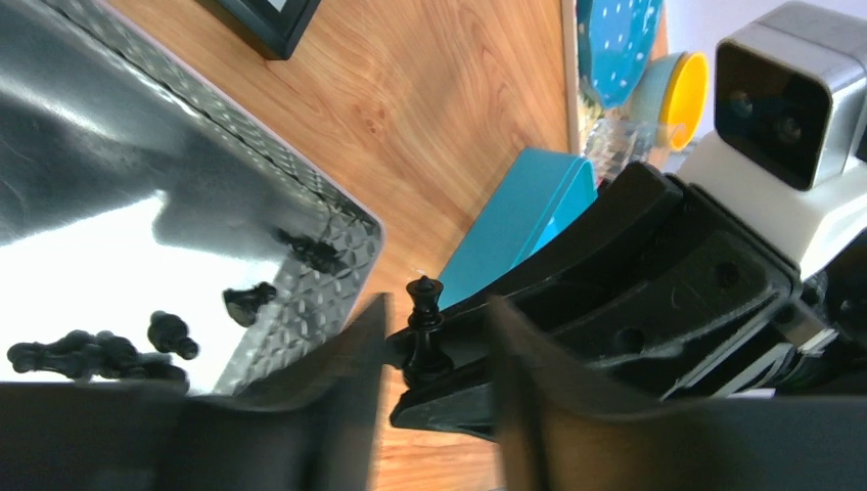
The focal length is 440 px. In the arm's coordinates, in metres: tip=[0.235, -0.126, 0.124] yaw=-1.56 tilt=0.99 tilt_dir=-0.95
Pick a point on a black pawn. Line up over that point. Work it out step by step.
Black pawn: at (170, 340)
Spot straight below the gripper: (428, 298)
Error right in the picture ~ -0.047 m
Error up in the picture ~ -0.039 m
Picture right, in the arm's axes = (cos(yaw), sin(yaw)) = (cos(-1.56), sin(-1.56)) = (0.011, -1.000)
Picture up, in the arm's axes = (-sin(yaw), cos(yaw)) = (1.000, 0.011)
Move = error right * picture right + error up * picture up = -0.047 * (0.011, -1.000) + (-0.039) * (1.000, 0.011) = (-0.040, 0.047) m
New position = tip + move = (0.235, -0.126) + (-0.040, 0.047) = (0.195, -0.079) m
Distance to move = sqrt((-0.040)**2 + 0.047**2) = 0.062 m
Lined up to begin with (within 0.02 m)? 0.062 >= 0.02, so no
